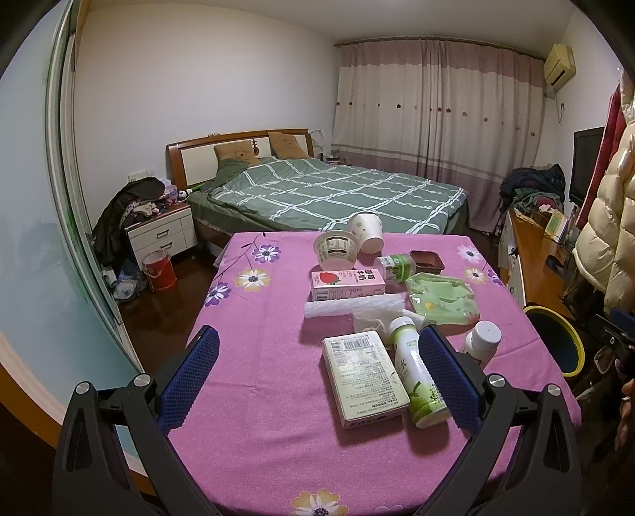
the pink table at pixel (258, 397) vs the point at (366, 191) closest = the pink table at pixel (258, 397)
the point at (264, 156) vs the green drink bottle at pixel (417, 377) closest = the green drink bottle at pixel (417, 377)
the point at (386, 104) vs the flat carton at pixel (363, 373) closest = the flat carton at pixel (363, 373)
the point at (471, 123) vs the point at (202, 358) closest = the point at (202, 358)
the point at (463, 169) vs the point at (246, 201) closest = the point at (246, 201)
